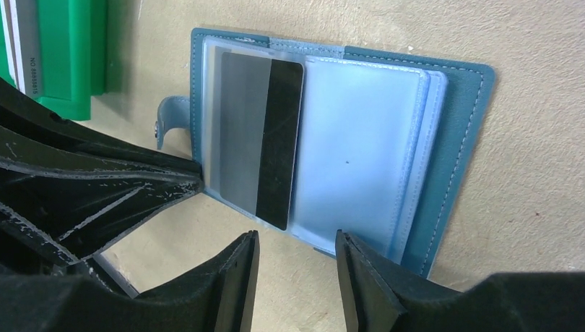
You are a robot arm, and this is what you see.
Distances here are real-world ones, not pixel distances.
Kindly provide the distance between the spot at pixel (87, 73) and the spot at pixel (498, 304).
About 266 mm
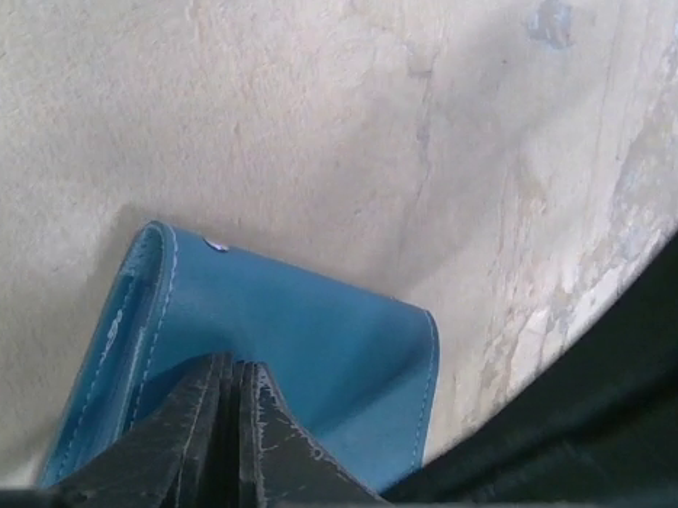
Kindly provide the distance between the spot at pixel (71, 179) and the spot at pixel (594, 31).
About 228 mm
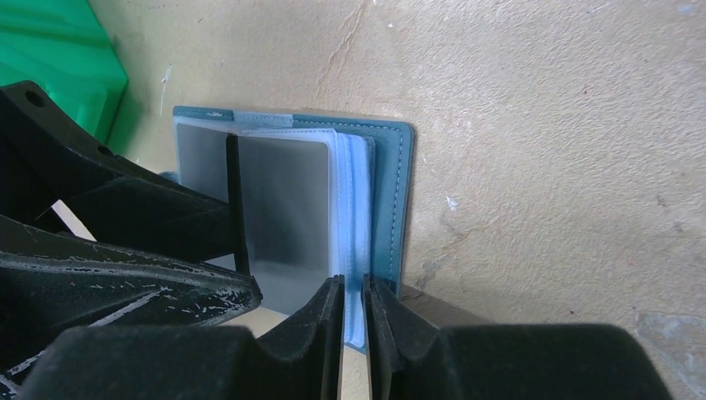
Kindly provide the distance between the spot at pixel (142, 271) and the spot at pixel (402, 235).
About 95 mm
